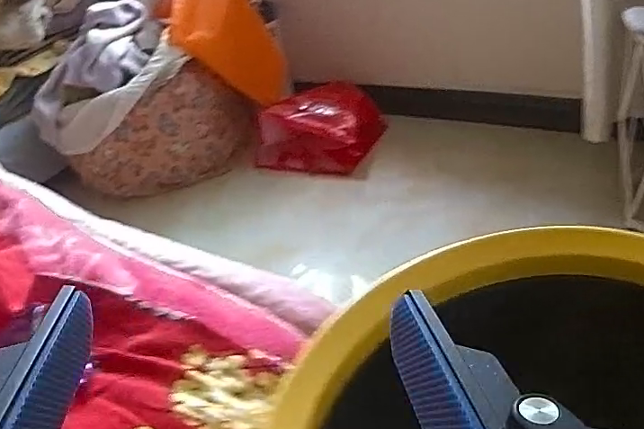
- Drag the cloth-filled basket at (156, 133) horizontally toward the nearest side edge of the frame. Which of its sides is at the front, left or right?
- Left
- Would tapping the cloth-filled basket at (156, 133) from the left move it closer to the middle of the image?
- Yes
- Which vertical edge of the picture, left or right, is furthest from the bin at (543, 263)?
- Left
- To set a cup down right next to the bin at (543, 263), which side of the image should it go on, left or right?
- Right
